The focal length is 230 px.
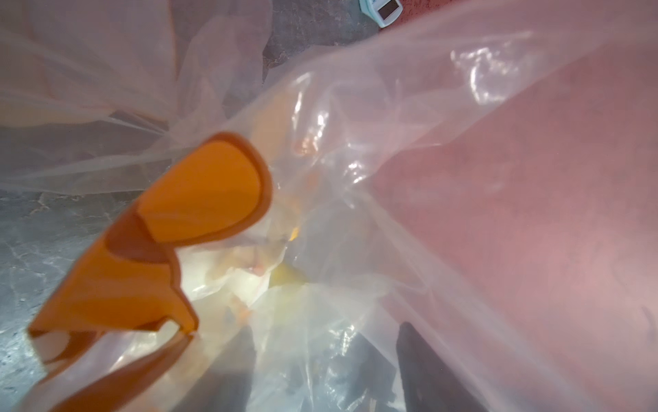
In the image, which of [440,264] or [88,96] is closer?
[88,96]

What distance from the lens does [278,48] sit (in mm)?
287

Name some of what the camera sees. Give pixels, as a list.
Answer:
- film (327, 364)

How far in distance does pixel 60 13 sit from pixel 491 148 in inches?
24.78

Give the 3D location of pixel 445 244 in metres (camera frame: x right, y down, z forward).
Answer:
(0.304, 0.095, 0.593)

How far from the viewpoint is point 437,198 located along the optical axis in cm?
57.8

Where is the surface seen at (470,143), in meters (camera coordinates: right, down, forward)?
(0.322, -0.127, 0.517)

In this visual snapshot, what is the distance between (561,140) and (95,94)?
666 mm

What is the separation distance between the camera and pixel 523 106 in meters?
0.456

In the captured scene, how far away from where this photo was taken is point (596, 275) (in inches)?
17.75

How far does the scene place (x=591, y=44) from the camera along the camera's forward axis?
1.288 ft

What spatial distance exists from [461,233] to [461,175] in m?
0.133

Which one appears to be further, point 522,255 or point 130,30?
point 522,255

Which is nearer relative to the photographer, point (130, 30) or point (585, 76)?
point (130, 30)

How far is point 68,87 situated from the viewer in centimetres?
14.8

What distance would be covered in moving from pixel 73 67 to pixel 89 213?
0.296 feet

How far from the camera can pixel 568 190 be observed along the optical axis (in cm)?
44.6

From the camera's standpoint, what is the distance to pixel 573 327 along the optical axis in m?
0.487
